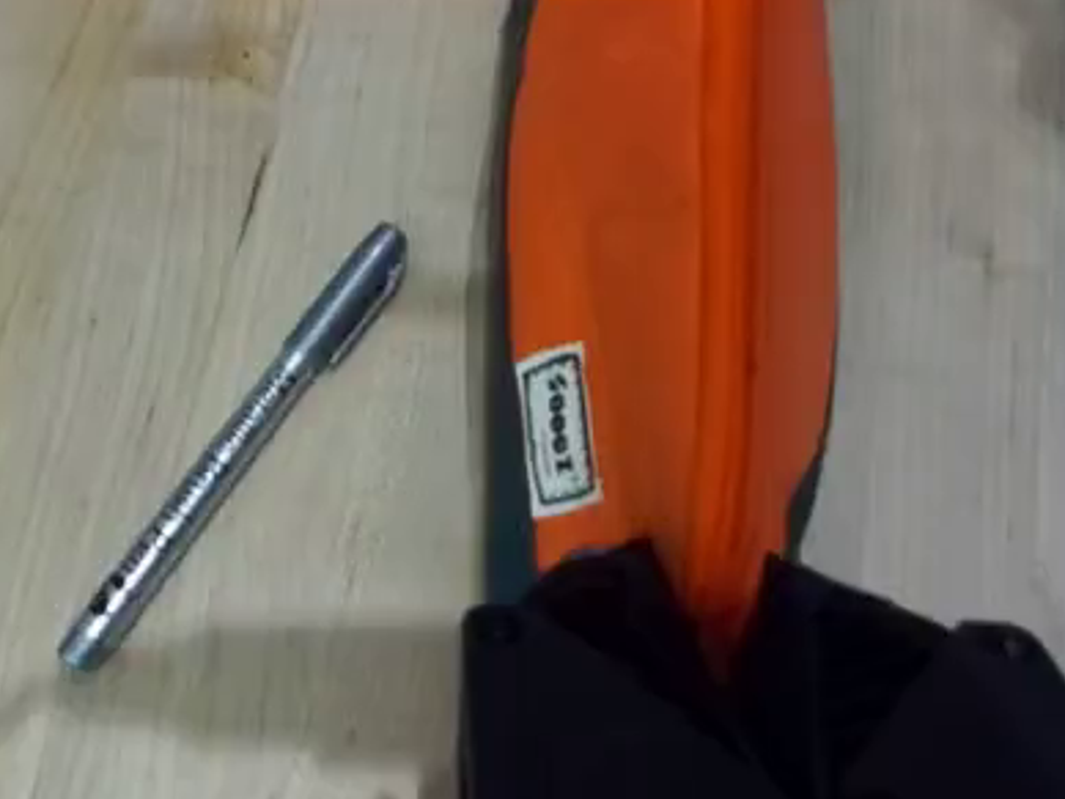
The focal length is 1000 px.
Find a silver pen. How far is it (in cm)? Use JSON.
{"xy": [355, 295], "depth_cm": 27.0}
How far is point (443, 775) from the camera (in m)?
0.248
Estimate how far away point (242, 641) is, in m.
0.255
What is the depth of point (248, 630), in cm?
25.5
